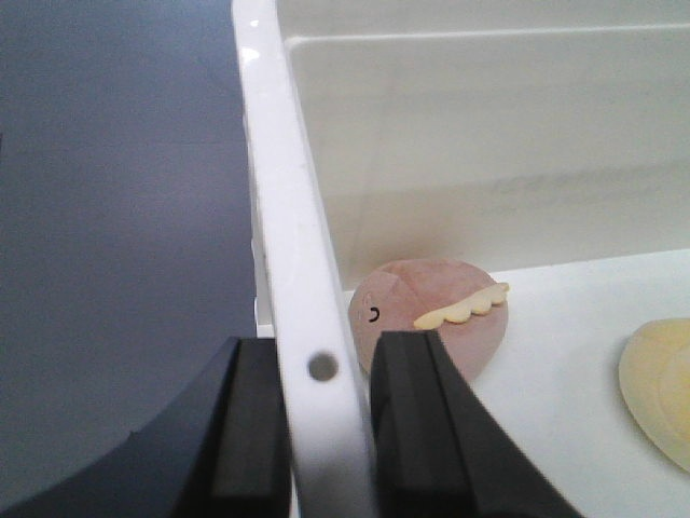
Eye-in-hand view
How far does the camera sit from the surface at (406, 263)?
approximately 325 millimeters

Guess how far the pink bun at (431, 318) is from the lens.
approximately 291 millimeters

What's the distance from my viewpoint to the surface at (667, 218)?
approximately 385 millimeters

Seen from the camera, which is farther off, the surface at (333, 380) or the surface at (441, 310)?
the surface at (441, 310)

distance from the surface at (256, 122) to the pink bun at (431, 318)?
approximately 187 millimeters

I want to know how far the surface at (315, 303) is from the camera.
approximately 102 millimeters

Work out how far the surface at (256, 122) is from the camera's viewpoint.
approximately 135 millimeters

